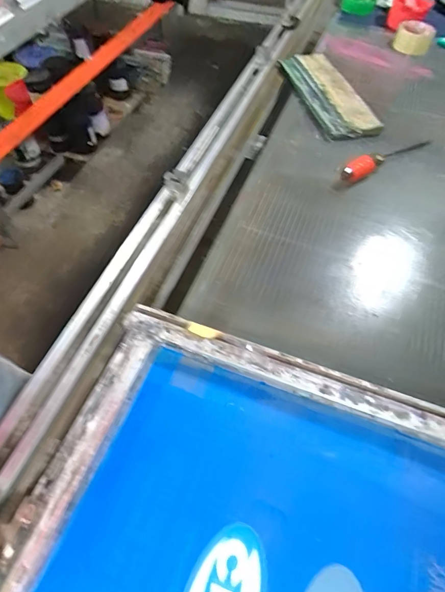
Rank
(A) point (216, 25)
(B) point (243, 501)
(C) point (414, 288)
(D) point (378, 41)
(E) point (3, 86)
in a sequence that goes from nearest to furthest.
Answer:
(B) point (243, 501) → (C) point (414, 288) → (D) point (378, 41) → (E) point (3, 86) → (A) point (216, 25)

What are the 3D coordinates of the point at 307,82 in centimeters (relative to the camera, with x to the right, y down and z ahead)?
(19.9, -50.1, 89.7)

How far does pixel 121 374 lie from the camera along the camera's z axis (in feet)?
1.60

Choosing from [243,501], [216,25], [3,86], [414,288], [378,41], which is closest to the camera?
[243,501]

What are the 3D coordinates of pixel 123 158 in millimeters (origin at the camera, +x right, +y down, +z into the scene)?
(-488, -683, 1894)

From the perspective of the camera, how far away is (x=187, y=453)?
0.47 metres

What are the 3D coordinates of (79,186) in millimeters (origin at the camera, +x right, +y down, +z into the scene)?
(-667, -514, 1791)

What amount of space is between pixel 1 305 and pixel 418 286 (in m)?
1.36

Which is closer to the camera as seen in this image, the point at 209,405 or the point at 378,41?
the point at 209,405

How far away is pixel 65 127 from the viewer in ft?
5.15

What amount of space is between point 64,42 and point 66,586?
6.915ft

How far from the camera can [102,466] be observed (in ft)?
1.49

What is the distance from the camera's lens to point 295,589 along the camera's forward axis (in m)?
0.39

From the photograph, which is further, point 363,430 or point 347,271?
point 347,271

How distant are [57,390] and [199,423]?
18.7cm

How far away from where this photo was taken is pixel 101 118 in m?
1.64

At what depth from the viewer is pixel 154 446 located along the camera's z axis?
0.47 metres

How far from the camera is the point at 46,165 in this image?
1.65 m

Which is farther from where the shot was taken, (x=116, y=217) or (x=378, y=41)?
(x=116, y=217)

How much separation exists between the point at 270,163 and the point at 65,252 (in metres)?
1.10

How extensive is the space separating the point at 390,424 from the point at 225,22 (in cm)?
272.5

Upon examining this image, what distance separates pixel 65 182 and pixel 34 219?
0.805 ft

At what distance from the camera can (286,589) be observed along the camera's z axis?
1.265ft
